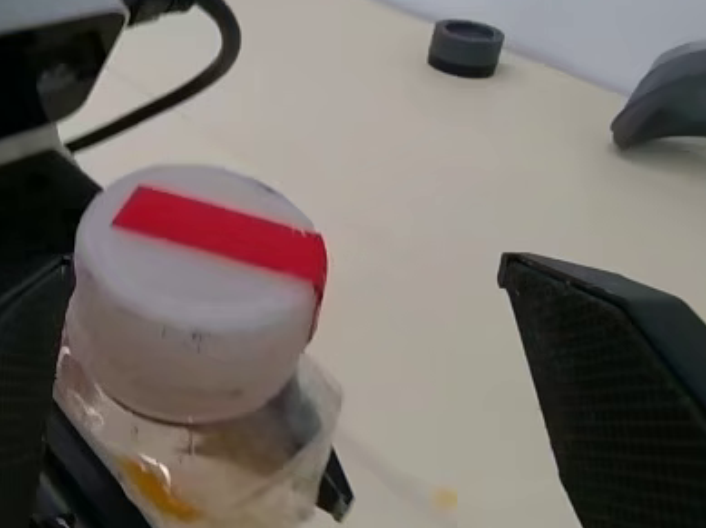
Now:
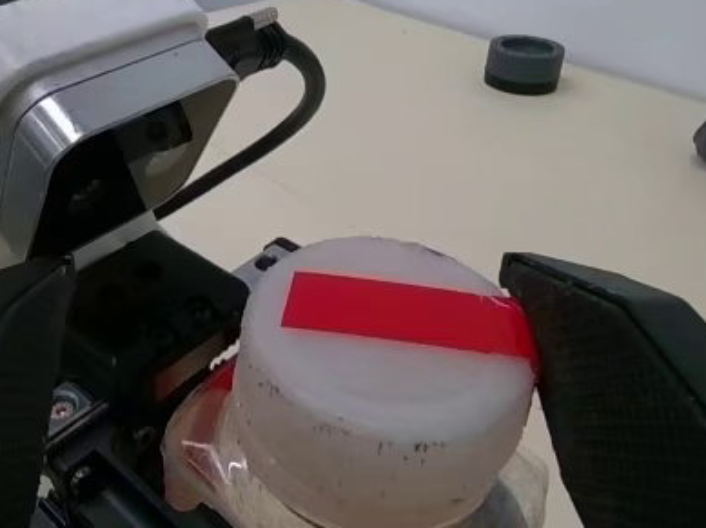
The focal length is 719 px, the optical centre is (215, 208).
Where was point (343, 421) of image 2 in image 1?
moved
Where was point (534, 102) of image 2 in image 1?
[469, 84]
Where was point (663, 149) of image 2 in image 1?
[584, 136]
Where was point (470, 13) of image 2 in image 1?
out of view
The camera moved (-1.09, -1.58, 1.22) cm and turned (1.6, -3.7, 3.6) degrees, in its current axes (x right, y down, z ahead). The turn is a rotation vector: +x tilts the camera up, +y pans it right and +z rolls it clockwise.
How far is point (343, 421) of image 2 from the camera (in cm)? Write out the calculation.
In image 1: it moved, so can't triangulate
Depth: about 8.5 cm
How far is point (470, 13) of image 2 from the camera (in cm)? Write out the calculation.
In image 1: out of view, so can't triangulate
Depth: about 69.1 cm
